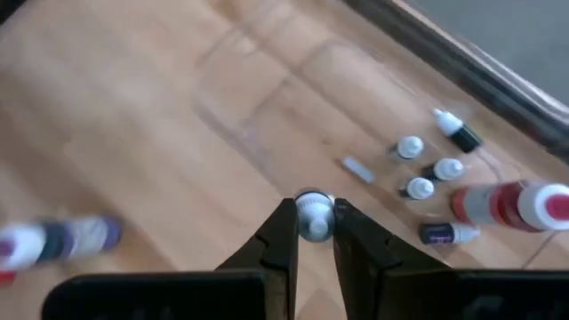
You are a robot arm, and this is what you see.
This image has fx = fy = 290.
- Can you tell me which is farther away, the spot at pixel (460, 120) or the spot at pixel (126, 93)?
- Comparing the spot at pixel (460, 120) with the spot at pixel (126, 93), the object at greater depth is the spot at pixel (126, 93).
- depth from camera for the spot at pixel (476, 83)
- The distance from the camera to the spot at pixel (476, 83) is 10.9 in.
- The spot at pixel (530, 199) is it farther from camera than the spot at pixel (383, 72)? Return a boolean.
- False
